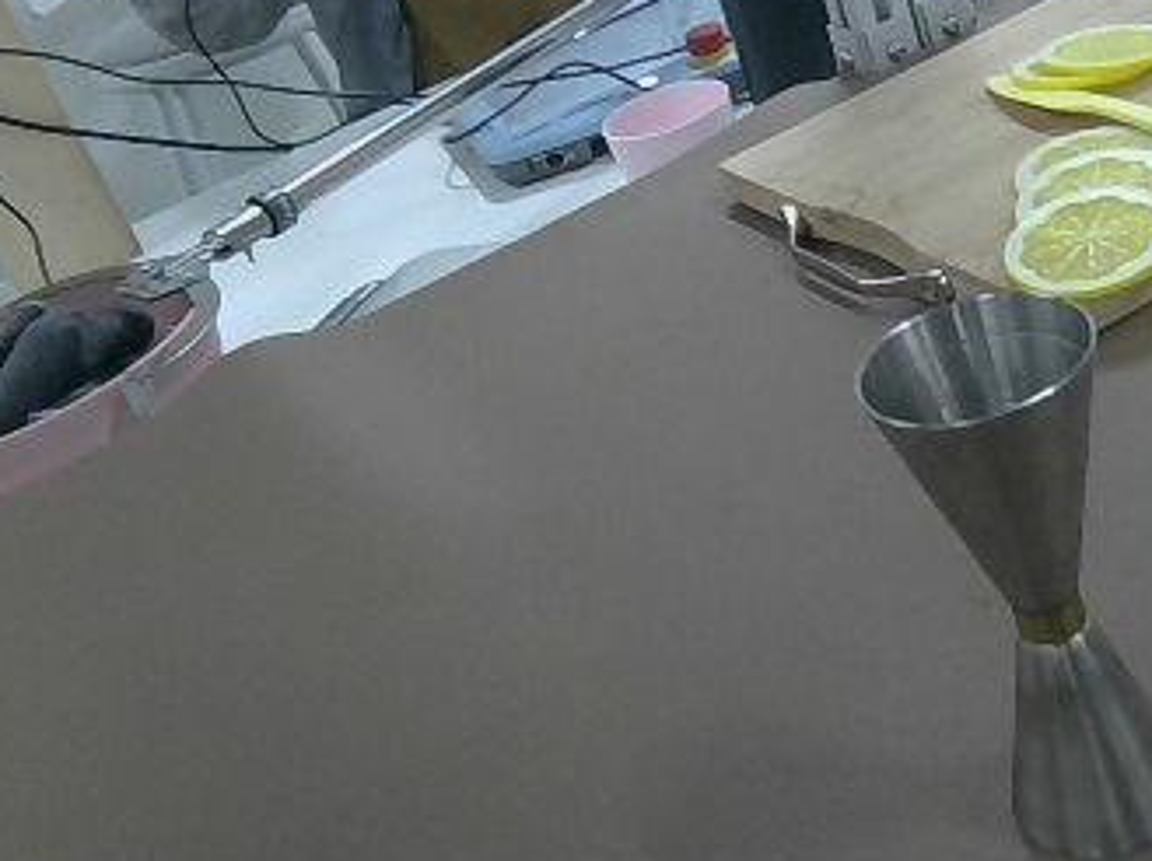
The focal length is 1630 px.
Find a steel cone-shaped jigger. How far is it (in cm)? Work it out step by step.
Location: (982, 383)
Endpoints: (962, 298), (1085, 855)
Size in pixels = sqrt((1085 - 962)^2 + (855 - 298)^2) = 570 px
Physical size: about 12.3 cm
Depth = focal length * physical size / size in pixels = 1630 * 12.3 / 570 = 35.2 cm
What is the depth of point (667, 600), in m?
0.476
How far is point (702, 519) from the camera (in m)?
0.507
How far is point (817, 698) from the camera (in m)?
0.419
